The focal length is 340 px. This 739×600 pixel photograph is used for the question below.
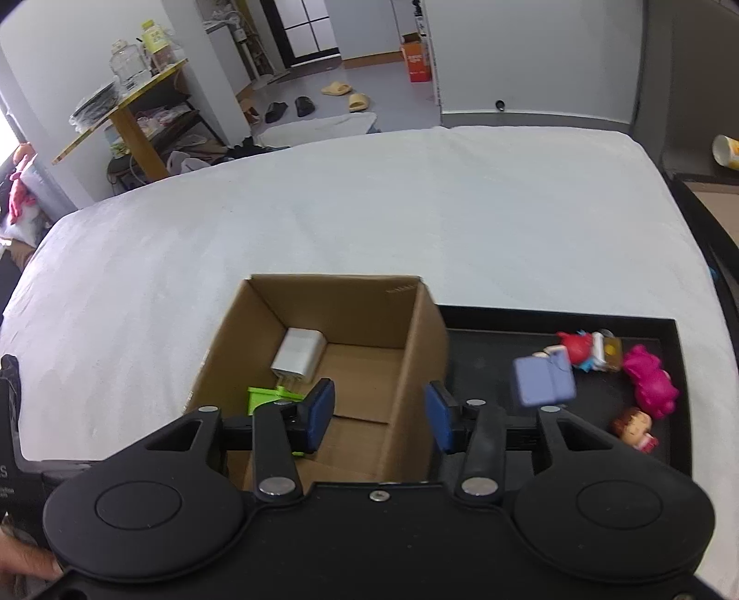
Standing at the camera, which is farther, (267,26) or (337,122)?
(267,26)

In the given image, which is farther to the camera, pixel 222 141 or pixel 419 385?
pixel 222 141

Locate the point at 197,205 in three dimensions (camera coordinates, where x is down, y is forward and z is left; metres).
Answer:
(-0.200, 0.601, 0.366)

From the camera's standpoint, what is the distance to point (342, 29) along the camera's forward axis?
2018mm

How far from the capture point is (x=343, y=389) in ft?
0.974

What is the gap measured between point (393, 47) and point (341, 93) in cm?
73.5

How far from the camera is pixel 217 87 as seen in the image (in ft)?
4.760

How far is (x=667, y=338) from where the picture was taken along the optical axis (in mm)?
244

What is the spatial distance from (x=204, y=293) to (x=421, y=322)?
0.354 m

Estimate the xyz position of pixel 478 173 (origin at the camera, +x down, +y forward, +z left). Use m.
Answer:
(-0.189, 0.457, -0.141)

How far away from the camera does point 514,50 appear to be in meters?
1.076

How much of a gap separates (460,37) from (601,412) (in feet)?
4.912

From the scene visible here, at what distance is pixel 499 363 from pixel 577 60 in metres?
1.499

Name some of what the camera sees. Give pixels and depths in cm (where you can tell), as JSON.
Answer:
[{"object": "small doll", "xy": [635, 427], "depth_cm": 20.4}, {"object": "pink toy", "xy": [649, 381], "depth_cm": 21.7}, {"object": "purple block", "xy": [545, 381], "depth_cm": 23.3}, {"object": "green tin", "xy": [270, 397]}]

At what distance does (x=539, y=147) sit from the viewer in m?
0.464

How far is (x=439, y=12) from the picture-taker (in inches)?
40.20

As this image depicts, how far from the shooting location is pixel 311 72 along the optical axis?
2441mm

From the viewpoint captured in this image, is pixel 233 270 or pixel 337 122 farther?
pixel 337 122
